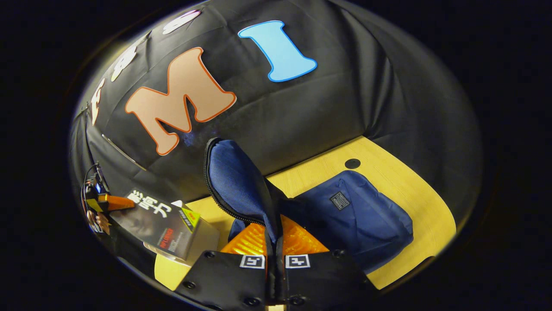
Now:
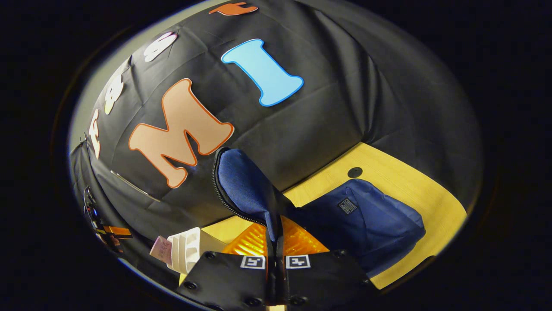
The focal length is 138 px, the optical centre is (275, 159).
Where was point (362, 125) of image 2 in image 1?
[367, 119]
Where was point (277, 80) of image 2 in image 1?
[290, 59]
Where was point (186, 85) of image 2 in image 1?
[197, 53]
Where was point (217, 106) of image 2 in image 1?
[224, 75]
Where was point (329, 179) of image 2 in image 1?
[325, 167]
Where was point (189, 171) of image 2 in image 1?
[181, 138]
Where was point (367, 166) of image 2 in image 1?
[365, 159]
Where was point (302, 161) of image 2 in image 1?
[299, 143]
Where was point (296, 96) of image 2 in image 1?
[306, 77]
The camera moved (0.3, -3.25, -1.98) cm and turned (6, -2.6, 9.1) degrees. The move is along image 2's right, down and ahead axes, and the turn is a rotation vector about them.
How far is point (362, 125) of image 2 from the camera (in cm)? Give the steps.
Match in image 1: (367, 119)
Lens distortion: too large to triangulate
Depth ≈ 44.0 cm
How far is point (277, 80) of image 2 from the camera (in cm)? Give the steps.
Match in image 1: (290, 59)
Lens distortion: too large to triangulate
Depth ≈ 34.2 cm
